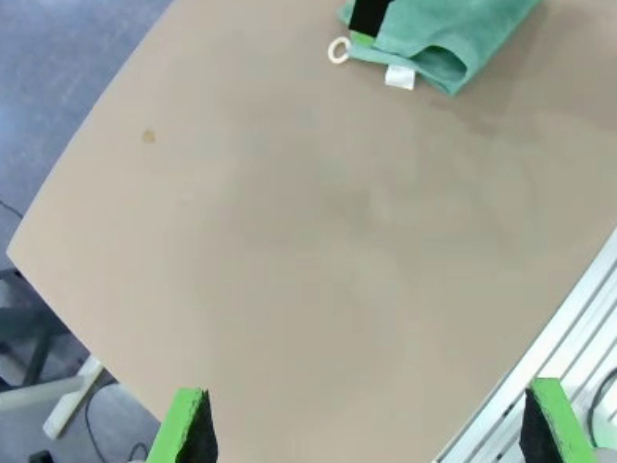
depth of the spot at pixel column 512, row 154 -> 22.8 in.
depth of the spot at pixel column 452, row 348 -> 22.7 in.
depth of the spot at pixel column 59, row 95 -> 71.7 in.
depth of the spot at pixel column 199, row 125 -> 26.5 in.
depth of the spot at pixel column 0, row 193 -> 73.0 in.
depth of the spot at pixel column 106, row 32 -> 70.8 in.
